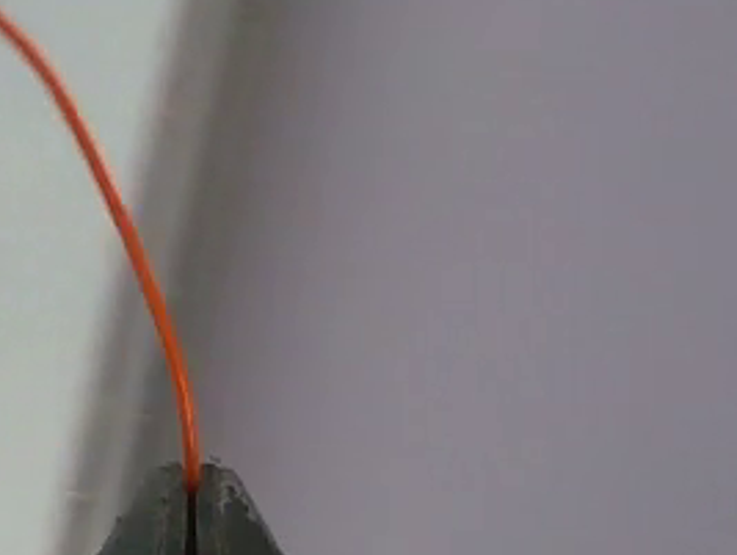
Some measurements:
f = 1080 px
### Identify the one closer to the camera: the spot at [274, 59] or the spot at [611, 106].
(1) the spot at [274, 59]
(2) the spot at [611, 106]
2

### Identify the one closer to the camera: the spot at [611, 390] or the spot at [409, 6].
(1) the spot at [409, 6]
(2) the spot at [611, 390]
2

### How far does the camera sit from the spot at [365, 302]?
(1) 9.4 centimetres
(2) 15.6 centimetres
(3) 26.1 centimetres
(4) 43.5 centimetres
4

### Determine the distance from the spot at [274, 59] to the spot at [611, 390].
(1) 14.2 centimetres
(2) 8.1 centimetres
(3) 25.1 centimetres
3

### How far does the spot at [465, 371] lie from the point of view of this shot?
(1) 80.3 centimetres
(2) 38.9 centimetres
2

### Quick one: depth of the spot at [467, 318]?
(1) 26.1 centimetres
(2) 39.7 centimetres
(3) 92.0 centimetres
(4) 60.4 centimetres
2

